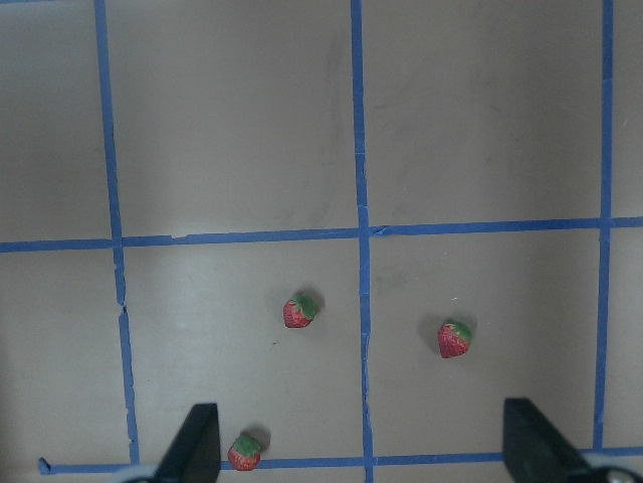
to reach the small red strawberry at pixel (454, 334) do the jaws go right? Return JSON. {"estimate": true}
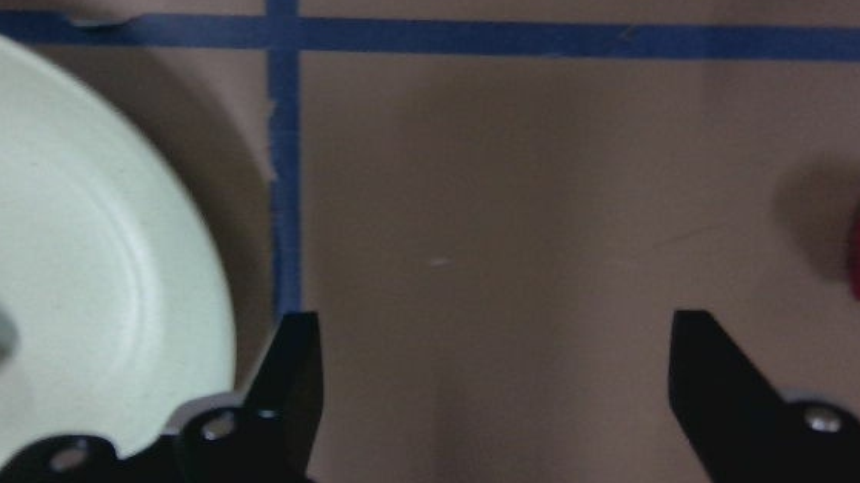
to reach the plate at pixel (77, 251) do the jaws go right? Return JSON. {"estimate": false}
